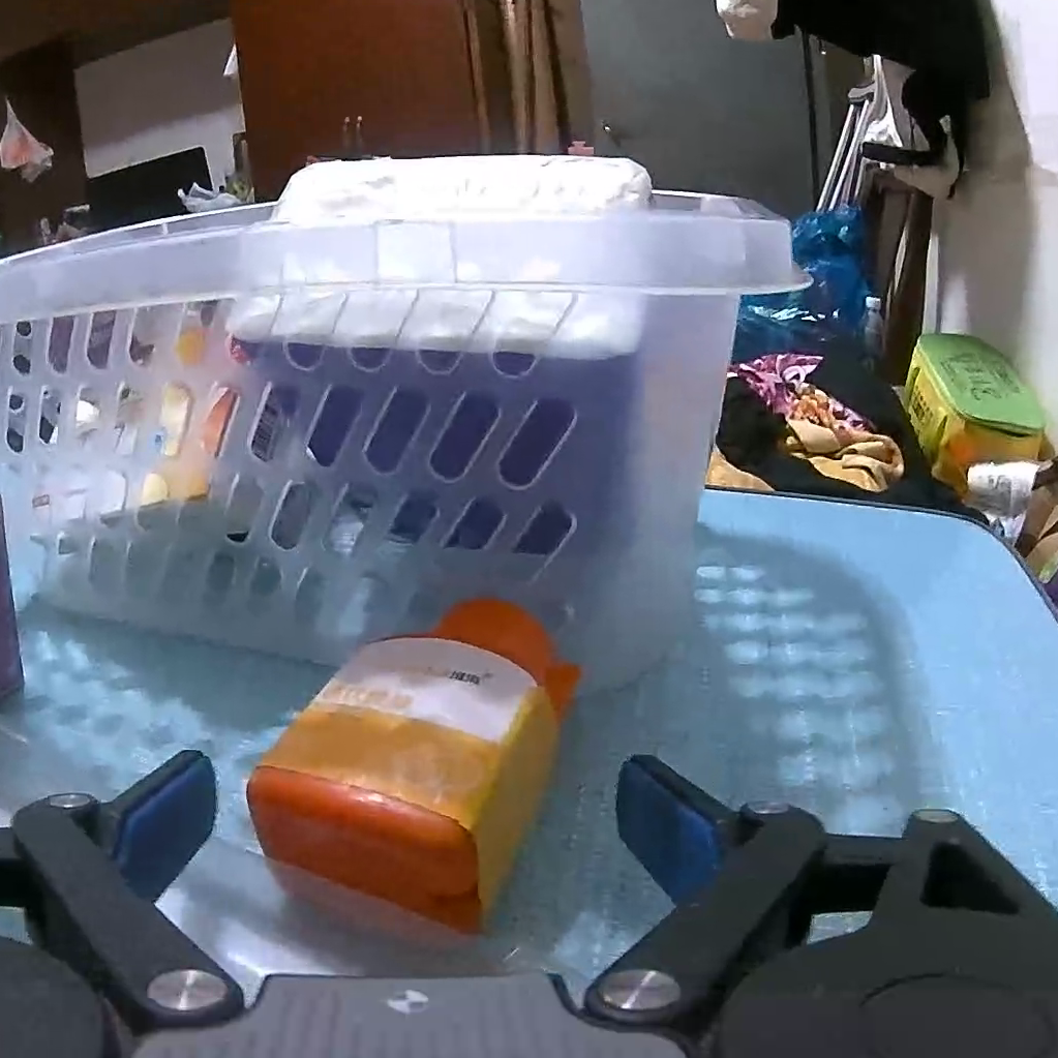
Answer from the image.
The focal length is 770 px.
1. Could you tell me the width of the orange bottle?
about 5.2 cm
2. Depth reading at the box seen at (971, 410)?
about 83.5 cm
